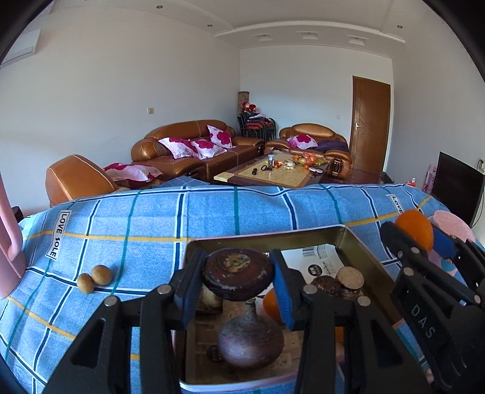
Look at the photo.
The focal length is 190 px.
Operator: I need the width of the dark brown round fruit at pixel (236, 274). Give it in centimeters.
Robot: 3.9
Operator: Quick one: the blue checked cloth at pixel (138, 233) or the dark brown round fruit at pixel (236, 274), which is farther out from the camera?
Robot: blue checked cloth
